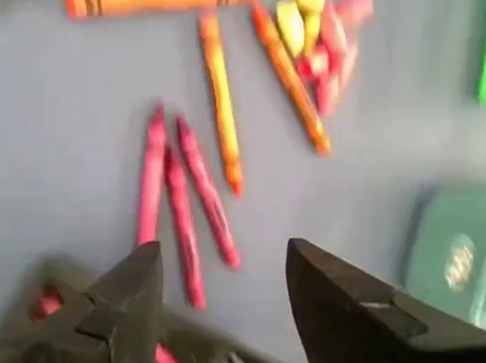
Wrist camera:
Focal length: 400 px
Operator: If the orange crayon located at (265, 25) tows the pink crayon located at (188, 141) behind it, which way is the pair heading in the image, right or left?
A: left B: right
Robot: B
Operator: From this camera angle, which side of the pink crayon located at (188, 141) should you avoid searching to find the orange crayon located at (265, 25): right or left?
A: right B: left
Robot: B
